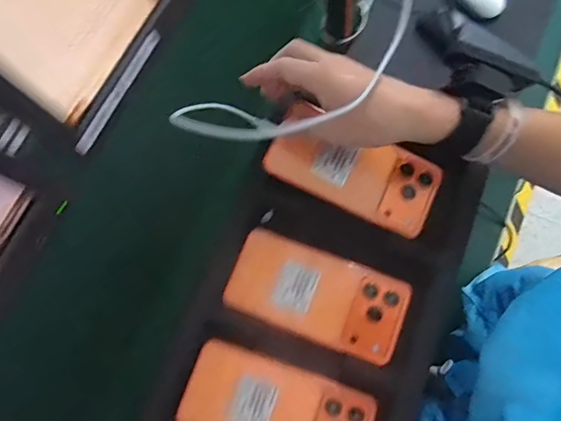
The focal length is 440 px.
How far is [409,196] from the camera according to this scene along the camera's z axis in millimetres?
416

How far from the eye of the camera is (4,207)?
23.5 cm

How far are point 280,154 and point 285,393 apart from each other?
8.43 inches

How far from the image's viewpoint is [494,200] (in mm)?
660

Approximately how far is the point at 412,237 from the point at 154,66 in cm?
44.4

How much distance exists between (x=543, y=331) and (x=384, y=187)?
18.1 centimetres

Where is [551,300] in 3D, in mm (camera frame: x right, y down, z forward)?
(210, 70, 323)

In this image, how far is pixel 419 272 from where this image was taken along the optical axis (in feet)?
1.316

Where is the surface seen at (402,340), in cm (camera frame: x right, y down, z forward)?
(11.2, 11.8, 39.2)

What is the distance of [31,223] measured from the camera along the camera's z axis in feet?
1.604

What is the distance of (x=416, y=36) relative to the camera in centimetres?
71.4

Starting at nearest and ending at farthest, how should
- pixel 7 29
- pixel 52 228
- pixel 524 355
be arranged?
1. pixel 7 29
2. pixel 524 355
3. pixel 52 228

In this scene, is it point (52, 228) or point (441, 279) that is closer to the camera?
point (441, 279)

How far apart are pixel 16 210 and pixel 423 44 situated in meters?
0.667

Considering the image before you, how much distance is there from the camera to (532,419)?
28.8 cm

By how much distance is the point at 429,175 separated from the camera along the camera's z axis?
1.360 feet

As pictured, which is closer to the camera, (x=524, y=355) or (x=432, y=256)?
(x=524, y=355)

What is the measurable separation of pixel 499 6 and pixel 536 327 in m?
0.587

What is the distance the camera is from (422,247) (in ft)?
1.330

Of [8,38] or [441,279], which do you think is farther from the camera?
[441,279]

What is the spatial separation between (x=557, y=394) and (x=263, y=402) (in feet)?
0.761

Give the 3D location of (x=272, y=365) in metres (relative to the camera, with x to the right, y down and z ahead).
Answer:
(-0.006, 0.140, 0.400)

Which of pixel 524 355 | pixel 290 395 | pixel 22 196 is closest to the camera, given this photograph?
pixel 22 196
